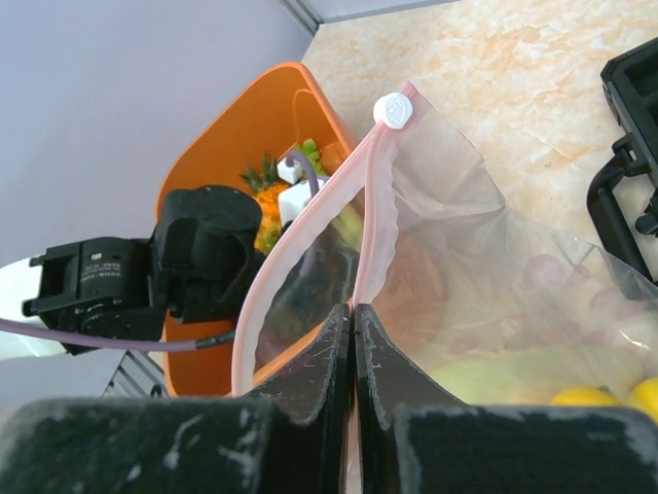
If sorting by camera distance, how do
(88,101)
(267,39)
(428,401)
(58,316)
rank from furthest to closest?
(267,39) > (88,101) > (58,316) > (428,401)

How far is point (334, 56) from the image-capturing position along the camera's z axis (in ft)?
2.66

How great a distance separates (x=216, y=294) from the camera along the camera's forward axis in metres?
0.37

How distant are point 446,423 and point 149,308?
13.56 inches

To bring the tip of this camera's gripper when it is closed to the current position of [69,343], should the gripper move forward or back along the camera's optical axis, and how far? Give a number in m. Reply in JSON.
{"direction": "forward", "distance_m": 0.183}

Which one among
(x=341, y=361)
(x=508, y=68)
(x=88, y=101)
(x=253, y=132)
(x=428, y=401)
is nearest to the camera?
(x=428, y=401)

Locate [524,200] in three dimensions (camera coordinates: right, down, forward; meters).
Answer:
(0.210, -0.050, 0.460)

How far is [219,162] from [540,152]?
0.41m

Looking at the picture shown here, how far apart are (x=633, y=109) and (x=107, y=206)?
0.75 meters

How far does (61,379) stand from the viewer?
775mm

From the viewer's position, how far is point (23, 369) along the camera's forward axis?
73.4 centimetres

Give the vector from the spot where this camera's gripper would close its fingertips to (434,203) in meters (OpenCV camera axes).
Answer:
(0.046, -0.044, 0.076)

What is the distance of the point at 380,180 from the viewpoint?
0.18 meters

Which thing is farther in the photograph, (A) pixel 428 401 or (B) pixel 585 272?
(B) pixel 585 272

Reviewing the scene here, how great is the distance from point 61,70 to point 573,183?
0.71m

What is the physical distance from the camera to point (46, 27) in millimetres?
657

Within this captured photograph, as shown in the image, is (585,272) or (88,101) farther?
(88,101)

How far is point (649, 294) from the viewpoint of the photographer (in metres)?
0.34

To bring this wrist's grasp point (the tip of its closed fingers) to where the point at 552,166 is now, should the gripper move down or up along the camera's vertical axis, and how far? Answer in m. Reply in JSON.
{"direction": "up", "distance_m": 0.108}

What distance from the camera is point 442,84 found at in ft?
2.00

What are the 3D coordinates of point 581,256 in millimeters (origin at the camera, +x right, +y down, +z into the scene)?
(228, 9, 382)

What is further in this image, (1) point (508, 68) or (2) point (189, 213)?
(1) point (508, 68)

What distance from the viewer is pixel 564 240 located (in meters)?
0.41

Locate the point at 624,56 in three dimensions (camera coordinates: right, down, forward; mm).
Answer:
(281, -182, 398)

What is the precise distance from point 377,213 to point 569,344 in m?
0.26

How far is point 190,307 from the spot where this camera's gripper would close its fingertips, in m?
0.25

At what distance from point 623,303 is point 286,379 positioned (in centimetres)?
36.5
